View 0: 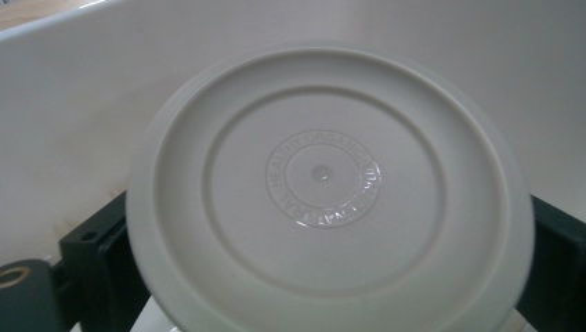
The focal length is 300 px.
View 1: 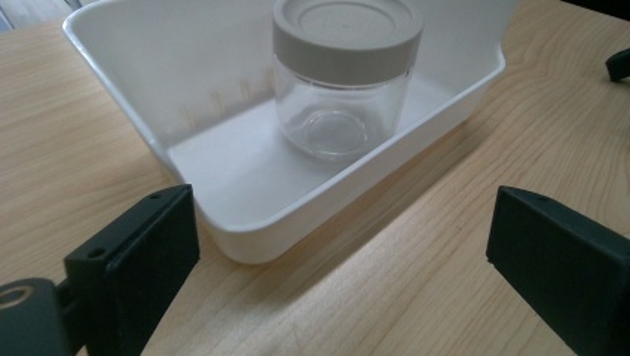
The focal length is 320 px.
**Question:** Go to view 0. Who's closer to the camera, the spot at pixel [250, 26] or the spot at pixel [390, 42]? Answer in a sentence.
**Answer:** Depth-wise, of the spot at pixel [250, 26] and the spot at pixel [390, 42], the nearer is the spot at pixel [250, 26].

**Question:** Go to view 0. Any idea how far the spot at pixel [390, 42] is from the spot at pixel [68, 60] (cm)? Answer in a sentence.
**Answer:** Between the spot at pixel [390, 42] and the spot at pixel [68, 60], the distance is 14.9cm.

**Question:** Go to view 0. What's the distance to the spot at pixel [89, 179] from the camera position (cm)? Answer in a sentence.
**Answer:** As far as I can tell, the spot at pixel [89, 179] is 12.2cm from the camera.

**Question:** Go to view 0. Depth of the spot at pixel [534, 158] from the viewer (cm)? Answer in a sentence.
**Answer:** The distance between the lens and the spot at pixel [534, 158] is 13.6cm.

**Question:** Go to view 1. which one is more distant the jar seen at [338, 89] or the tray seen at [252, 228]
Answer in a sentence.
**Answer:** Seen from the camera, of the jar seen at [338, 89] and the tray seen at [252, 228] the further one is the jar.

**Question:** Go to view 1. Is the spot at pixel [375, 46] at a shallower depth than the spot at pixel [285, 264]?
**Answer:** Yes.

